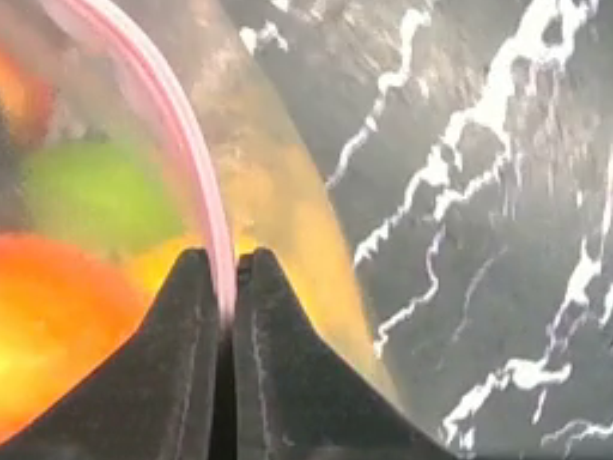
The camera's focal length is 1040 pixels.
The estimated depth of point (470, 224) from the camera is 38.3 cm.
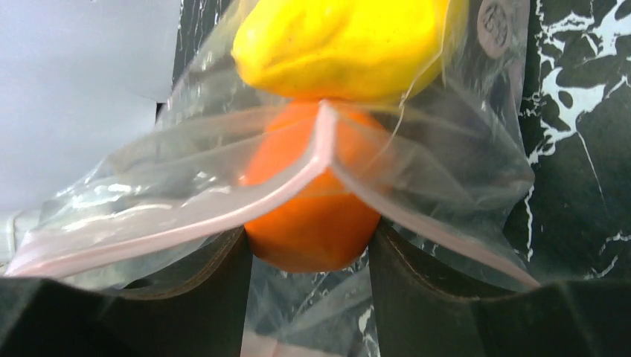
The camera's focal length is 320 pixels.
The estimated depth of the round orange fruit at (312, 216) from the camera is 11.1 cm.
